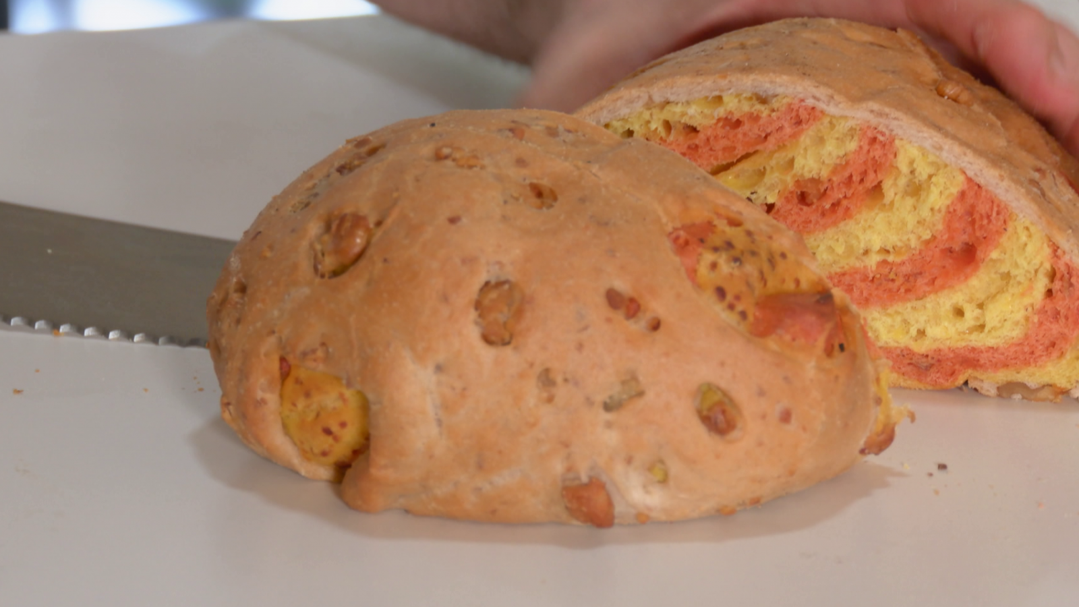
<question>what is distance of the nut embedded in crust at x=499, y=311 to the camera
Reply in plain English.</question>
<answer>The estimated depth of the nut embedded in crust at x=499, y=311 from the camera is 35.9 cm.</answer>
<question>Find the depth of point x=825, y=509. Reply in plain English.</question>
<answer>Measured from the camera, point x=825, y=509 is 39.0 cm away.</answer>
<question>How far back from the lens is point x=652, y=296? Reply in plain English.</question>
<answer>The camera's distance to point x=652, y=296 comes out to 36.3 cm.</answer>
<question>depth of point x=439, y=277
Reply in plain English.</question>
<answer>The depth of point x=439, y=277 is 36.0 cm.</answer>
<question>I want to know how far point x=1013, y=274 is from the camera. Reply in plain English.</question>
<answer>Point x=1013, y=274 sits 45.5 cm from the camera.</answer>
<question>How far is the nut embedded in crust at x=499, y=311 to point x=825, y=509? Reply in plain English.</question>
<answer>A string stretched from the nut embedded in crust at x=499, y=311 to point x=825, y=509 would measure 9.5 cm.</answer>
